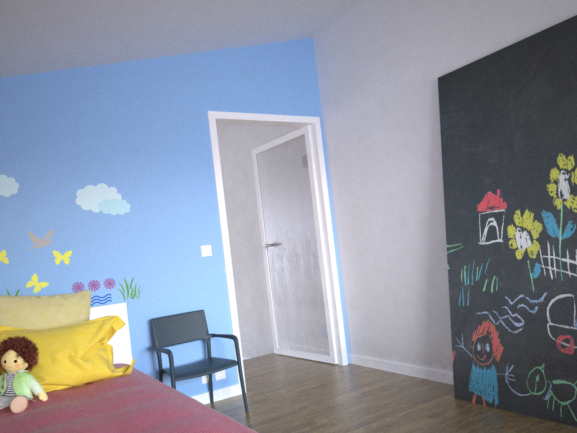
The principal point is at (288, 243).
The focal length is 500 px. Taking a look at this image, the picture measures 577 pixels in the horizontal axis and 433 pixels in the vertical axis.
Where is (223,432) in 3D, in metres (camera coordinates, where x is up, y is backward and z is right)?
(-0.62, -1.65, -0.21)

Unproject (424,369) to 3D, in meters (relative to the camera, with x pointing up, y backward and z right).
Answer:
(-0.89, -3.56, 0.97)

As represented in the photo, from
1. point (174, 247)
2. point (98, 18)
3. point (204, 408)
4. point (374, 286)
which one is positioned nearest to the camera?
point (204, 408)

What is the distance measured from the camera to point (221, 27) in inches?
133

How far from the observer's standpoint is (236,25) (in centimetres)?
342

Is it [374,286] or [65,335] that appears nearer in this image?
[65,335]

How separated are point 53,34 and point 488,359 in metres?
3.01

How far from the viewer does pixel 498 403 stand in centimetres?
281

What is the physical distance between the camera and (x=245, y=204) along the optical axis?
18.5ft

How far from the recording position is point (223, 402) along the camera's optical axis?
11.7 ft

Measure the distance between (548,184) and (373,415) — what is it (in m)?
1.61

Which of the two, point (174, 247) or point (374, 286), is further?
point (374, 286)

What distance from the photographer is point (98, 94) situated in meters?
3.33

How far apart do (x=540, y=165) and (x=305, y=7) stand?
1.95 metres

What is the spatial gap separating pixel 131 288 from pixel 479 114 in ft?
8.06

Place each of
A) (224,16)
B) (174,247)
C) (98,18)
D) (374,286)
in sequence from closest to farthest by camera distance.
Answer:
(98,18), (224,16), (174,247), (374,286)

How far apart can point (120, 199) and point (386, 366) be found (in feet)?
7.66

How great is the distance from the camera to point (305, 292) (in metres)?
4.55

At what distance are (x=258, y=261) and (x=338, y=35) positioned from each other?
8.20ft

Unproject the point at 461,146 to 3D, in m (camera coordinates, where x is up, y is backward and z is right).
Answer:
(0.59, -3.04, 1.05)

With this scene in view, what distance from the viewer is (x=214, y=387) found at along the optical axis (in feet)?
11.9

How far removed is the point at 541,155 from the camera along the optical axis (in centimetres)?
261

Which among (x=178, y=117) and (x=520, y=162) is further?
(x=178, y=117)
